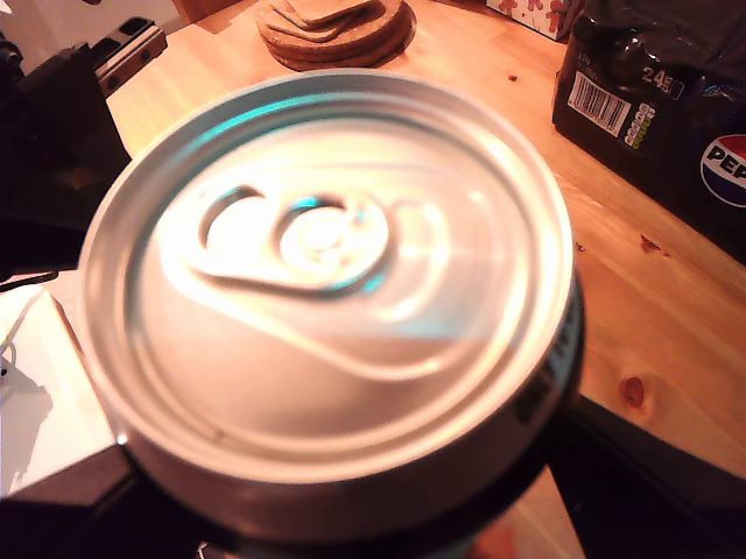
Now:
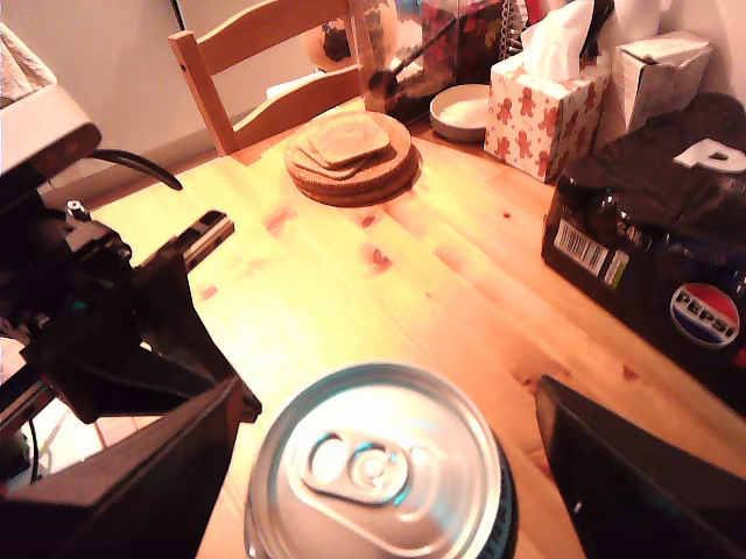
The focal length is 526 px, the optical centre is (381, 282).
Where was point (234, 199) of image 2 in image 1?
[203, 72]
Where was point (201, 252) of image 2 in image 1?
[121, 67]
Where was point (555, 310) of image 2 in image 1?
[566, 180]
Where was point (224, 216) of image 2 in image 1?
[152, 24]
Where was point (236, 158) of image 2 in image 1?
[202, 27]
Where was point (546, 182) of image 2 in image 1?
[557, 40]
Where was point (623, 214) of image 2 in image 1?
[651, 58]
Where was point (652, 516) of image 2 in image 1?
on the gripper
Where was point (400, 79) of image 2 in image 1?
out of view
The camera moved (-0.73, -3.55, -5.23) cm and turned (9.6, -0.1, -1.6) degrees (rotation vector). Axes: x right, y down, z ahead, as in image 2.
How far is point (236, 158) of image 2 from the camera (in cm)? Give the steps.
In image 1: (202, 27)
Lens distortion: small
Corrected for the turn = (202, 27) rotated by (-9.6, 0.1, 1.6) degrees = (220, 124)
Shift in y = 124 - 158 = -34 px
Pixels from centre = 124 - 282 = -158 px
Depth = (focal length · move down - pixels from centre · move ahead) / shift = (526 · (-3.55) - (-158) · (-5.23)) / (-34) = (-1867.3 - 826.34) / (-34) = -2693.64 / (-34) = 79.2 cm
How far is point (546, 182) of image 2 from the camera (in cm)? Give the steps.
In image 1: (557, 40)
Lens distortion: small
Corrected for the turn = (557, 40) rotated by (-9.6, 0.1, 1.6) degrees = (553, 145)
Shift in y = 145 - 182 = -37 px
Pixels from centre = 145 - 282 = -137 px
Depth = (focal length · move down - pixels from centre · move ahead) / shift = (526 · (-3.55) - (-137) · (-5.23)) / (-37) = (-1867.3 - 716.51) / (-37) = -2583.81 / (-37) = 69.8 cm
